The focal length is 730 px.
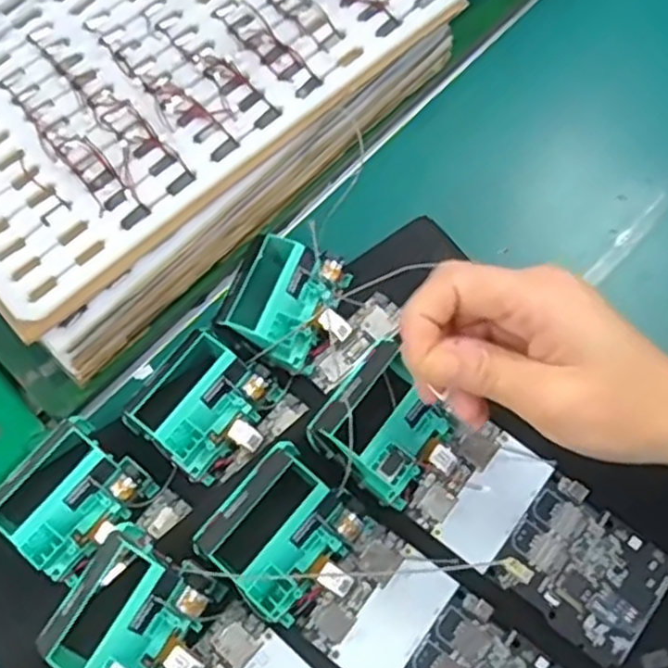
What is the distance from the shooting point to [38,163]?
400 mm

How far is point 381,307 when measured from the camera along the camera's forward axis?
0.44 metres

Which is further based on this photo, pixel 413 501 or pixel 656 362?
pixel 413 501

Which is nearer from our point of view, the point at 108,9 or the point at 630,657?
the point at 630,657

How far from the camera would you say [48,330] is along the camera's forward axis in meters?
0.38

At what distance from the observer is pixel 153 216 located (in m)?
0.39

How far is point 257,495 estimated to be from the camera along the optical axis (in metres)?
0.35

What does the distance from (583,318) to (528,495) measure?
0.15 m

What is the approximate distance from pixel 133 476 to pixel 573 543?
23.3 cm

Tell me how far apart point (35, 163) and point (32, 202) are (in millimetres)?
23

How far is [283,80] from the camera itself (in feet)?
1.37

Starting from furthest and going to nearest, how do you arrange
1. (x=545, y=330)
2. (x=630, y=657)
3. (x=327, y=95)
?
(x=327, y=95) → (x=630, y=657) → (x=545, y=330)

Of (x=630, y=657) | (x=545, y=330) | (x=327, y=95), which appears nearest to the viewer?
(x=545, y=330)

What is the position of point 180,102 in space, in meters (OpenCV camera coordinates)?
(-0.087, -0.131, 0.412)

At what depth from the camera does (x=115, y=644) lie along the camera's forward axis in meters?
0.33

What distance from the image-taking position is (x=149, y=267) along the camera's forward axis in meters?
0.40

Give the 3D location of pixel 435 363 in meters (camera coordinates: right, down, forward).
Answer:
(0.039, 0.011, 0.284)

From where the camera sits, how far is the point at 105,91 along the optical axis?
16.34 inches

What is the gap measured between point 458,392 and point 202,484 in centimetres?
17.1

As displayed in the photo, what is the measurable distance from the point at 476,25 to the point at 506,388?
0.40 meters

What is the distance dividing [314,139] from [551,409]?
8.95 inches

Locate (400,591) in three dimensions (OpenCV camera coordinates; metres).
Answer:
(0.034, 0.131, 0.374)
